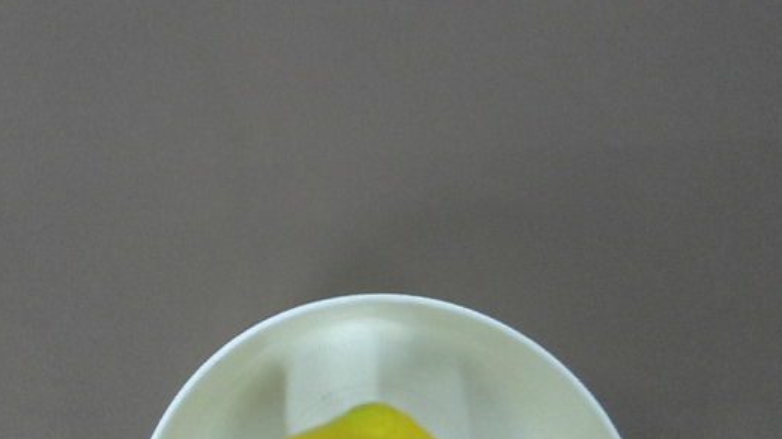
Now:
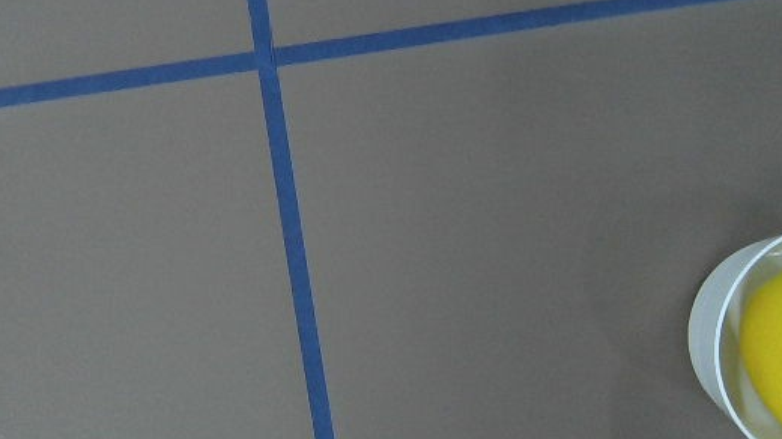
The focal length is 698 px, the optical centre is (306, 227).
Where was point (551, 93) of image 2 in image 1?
[38, 47]
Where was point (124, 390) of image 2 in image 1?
out of view
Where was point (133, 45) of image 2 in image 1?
out of view
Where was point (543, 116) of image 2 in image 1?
[22, 83]
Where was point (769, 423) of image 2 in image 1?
out of view
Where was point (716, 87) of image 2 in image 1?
[313, 60]
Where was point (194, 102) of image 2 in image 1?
out of view
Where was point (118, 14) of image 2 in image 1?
out of view
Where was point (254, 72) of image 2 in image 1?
out of view
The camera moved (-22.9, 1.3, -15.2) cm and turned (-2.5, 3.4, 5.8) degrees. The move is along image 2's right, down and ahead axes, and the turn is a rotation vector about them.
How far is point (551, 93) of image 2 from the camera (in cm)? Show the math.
Match in image 1: (38, 47)
Lens distortion: small
Without the rotation = (38, 47) rotated by (2.5, -3.4, -5.8) degrees = (-33, 40)
Parallax in x = -33 - 551 = -584 px
Pixels from centre = -33 - 306 = -339 px
Depth = (focal length · move right - pixels from centre · move ahead) / parallax = (698 · (-22.9) - (-339) · (-15.2)) / (-584) = (-15984.2 - 5152.8) / (-584) = -21137 / (-584) = 36.2 cm
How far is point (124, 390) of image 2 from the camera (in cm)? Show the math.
Match in image 1: out of view, so can't triangulate
Depth ≈ 36.3 cm
